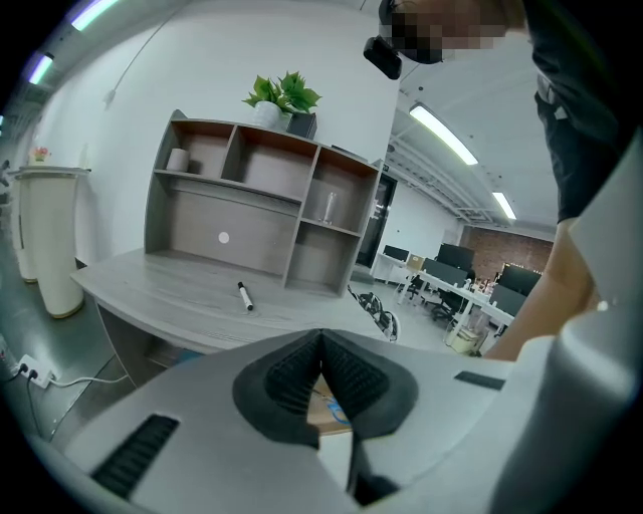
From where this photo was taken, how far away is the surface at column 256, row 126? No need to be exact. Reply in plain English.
40cm or so.

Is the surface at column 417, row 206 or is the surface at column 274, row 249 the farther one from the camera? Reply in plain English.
The more distant is the surface at column 417, row 206.

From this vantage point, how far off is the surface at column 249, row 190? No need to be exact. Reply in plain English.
It's 51cm away.

